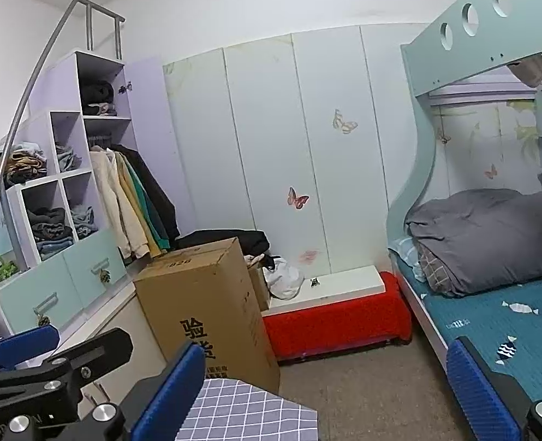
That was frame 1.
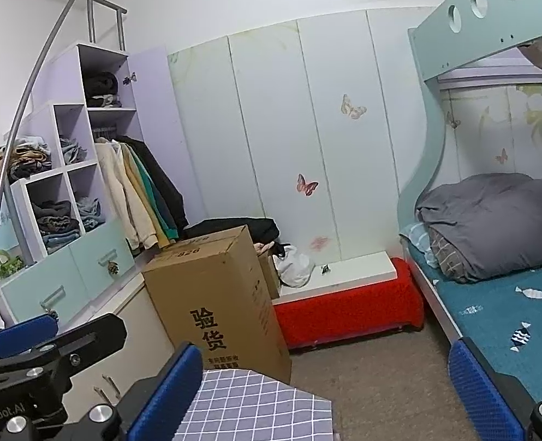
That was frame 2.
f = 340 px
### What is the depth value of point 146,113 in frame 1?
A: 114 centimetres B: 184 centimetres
B

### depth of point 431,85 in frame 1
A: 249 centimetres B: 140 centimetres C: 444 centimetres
B

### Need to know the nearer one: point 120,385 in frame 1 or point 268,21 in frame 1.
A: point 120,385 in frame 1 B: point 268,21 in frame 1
A

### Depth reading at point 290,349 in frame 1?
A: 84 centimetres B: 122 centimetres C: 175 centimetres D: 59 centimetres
C

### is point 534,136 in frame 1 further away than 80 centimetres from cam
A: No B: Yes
B

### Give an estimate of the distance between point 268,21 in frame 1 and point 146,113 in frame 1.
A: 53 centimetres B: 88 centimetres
B

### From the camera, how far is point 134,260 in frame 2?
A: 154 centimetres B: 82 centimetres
A

